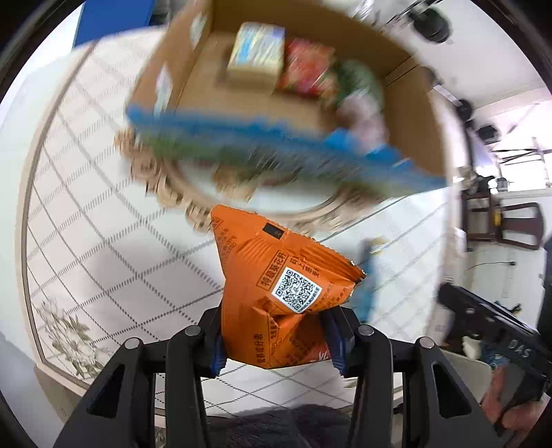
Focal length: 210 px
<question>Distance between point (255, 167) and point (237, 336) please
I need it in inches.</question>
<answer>Approx. 7.6 inches</answer>
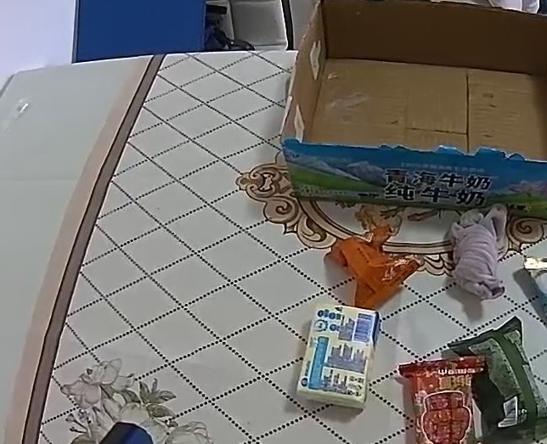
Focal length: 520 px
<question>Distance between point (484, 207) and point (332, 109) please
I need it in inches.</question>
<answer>Approx. 9.4 inches</answer>
